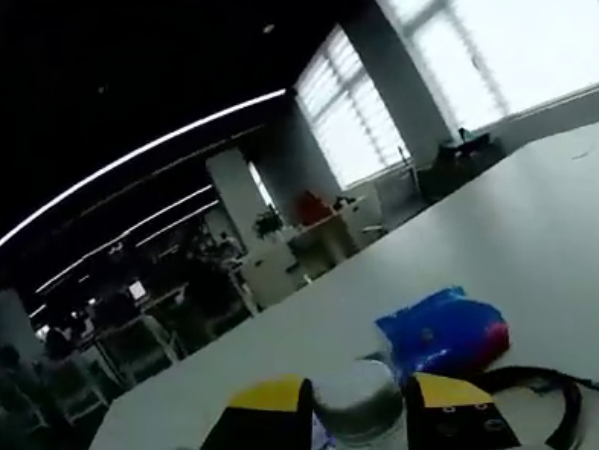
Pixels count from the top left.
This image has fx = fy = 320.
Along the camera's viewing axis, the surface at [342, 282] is 0.91 meters out.
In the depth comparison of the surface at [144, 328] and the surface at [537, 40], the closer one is the surface at [537, 40].
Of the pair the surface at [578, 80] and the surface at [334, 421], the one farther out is the surface at [578, 80].
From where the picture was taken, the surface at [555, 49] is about 1.35 meters away.
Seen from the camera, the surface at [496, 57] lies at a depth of 1.81 meters.
